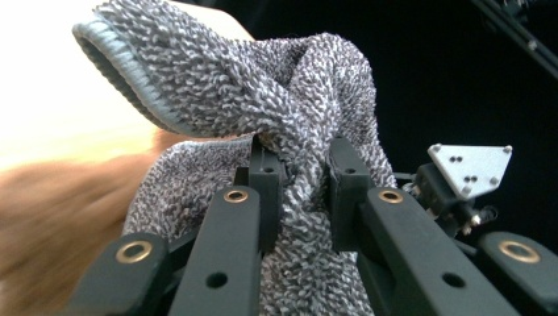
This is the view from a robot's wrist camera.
Operator: Tell me the depth offset from point (353,179) to point (442,210).
Robot: 0.146 m.
Operator: How far off is point (112,113) from the cloth at pixel (263,99)?
Robot: 0.247 m.
Operator: Which is nearer to the camera, would you say: the cloth at pixel (263,99) or point (474,123)?
Robot: The cloth at pixel (263,99).
Operator: depth of point (112,113)
Robot: 0.276 m.
Operator: How far does point (101,228) lie from the point of view of this shot?
Robot: 0.207 m.
Operator: Distance of point (48,292) from the lens?
Robot: 0.169 m.
